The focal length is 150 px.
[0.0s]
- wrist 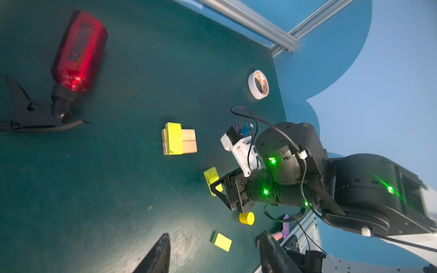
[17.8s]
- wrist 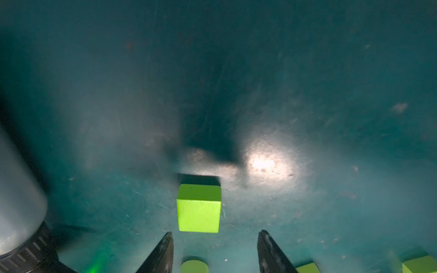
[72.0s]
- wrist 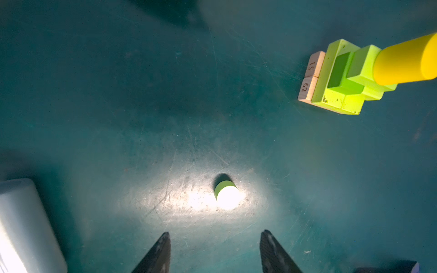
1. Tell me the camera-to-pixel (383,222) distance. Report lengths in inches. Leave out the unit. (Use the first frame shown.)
6.2
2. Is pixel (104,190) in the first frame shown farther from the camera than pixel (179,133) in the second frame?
Yes.
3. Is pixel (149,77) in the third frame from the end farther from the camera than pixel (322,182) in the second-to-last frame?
Yes.
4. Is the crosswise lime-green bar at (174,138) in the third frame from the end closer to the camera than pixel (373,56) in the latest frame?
No.
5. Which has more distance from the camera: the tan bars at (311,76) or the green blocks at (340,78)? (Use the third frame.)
tan bars
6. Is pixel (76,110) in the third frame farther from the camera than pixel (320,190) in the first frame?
No.
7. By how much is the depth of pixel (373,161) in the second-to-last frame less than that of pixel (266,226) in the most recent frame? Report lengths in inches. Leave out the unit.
5.1
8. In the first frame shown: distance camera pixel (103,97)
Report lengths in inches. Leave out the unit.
10.7
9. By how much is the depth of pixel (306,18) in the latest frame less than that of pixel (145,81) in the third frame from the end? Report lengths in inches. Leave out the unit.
5.7
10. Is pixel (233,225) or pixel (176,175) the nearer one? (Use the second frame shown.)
pixel (176,175)
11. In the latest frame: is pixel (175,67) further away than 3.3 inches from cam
Yes.
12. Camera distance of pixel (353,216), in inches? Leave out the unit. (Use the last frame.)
10.7
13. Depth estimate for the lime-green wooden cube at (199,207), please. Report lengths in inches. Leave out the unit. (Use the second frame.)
4.0
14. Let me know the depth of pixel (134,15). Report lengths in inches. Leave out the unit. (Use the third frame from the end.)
13.0
